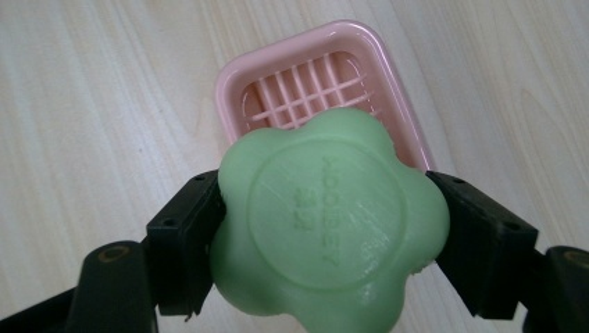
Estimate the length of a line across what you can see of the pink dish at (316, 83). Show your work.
Actual span: about 8.8 cm
Edges: (221, 71), (406, 98)
Apparent span = sqrt((406 - 221)^2 + (98 - 71)^2) = 187 px
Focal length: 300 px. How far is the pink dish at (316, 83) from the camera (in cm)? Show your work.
Depth = focal length * actual span / apparent span = 300 * 8.8 / 187 = 14.1 cm
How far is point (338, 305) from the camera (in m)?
0.066
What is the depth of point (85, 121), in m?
0.175
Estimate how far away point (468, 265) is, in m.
0.075
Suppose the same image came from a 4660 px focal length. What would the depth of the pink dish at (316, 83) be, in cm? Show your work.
Depth = focal length * actual span / apparent span = 4660 * 8.8 / 187 = 219.3 cm
